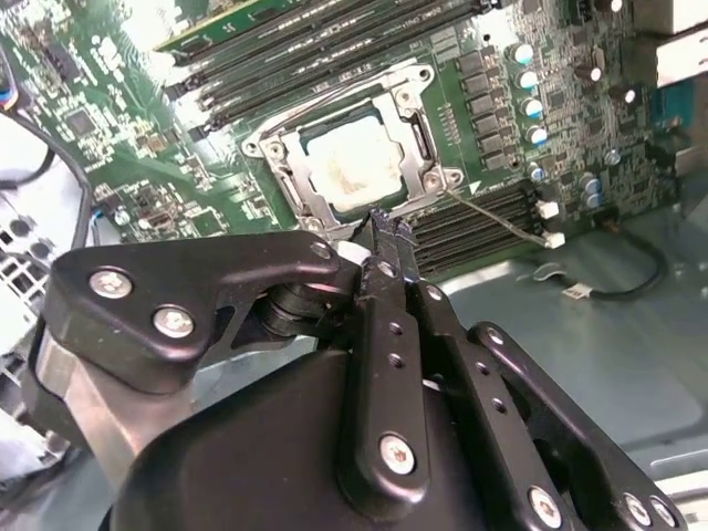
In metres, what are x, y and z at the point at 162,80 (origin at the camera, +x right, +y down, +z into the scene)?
(-0.092, -0.088, 0.210)

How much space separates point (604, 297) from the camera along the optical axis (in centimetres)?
21.5

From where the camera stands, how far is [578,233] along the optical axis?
0.257 m

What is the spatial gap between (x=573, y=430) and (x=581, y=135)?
0.182 metres

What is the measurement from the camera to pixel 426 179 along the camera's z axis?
23.2 cm

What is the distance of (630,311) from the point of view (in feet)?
0.671

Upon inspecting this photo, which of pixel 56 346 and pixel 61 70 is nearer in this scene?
pixel 56 346

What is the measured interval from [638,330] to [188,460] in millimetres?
205

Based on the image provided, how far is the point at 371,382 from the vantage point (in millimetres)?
74

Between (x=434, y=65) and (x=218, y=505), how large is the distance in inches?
8.15

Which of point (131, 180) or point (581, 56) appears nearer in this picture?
point (581, 56)

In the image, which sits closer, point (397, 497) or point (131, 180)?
point (397, 497)

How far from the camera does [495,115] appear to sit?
215 millimetres

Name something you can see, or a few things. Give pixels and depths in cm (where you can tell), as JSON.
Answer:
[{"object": "cpu cover", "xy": [284, 167], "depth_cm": 23.0}, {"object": "thin wire lever", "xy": [493, 214]}]

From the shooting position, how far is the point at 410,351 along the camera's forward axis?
0.088 meters

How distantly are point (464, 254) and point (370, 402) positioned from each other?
8.04 inches

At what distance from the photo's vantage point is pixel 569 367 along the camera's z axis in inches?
7.66

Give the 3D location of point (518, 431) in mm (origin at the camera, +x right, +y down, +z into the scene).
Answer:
(30, 30, 79)
